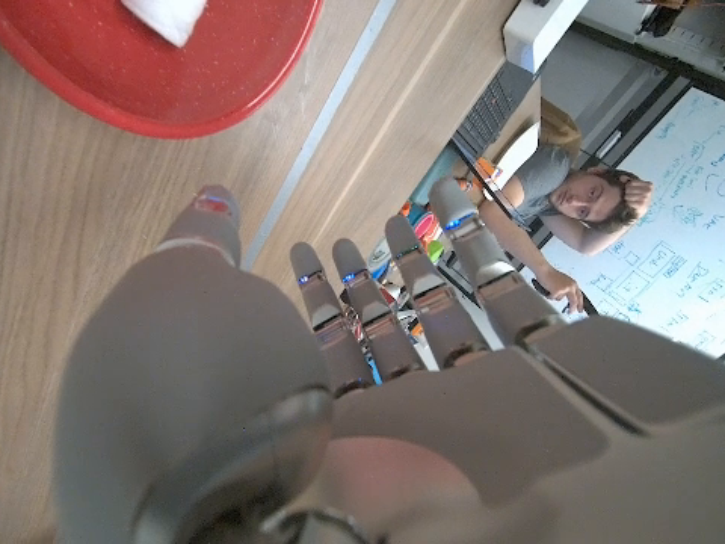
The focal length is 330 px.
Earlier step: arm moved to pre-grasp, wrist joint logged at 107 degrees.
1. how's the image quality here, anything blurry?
It's lit well enough, but the image is a bit soft and the whiteboard side is bright.
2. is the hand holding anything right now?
No, it looks empty
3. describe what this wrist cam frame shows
A grey robot hand is open over a wooden table with a red dish holding something white, while a person sits in the background near a whiteboard with writing on it.
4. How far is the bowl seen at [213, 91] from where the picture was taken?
0.20 m
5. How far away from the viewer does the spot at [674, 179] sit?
1.63 m
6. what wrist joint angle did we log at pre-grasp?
107 degrees
